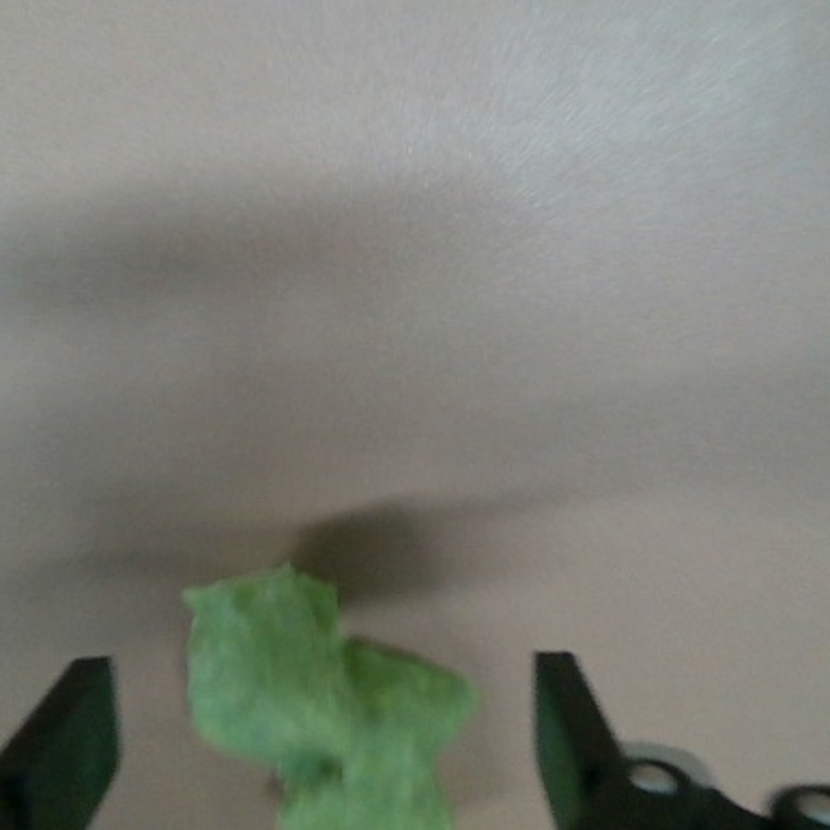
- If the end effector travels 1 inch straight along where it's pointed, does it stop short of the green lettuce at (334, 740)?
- Yes
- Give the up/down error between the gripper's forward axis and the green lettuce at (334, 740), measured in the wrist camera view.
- 1.9 inches down
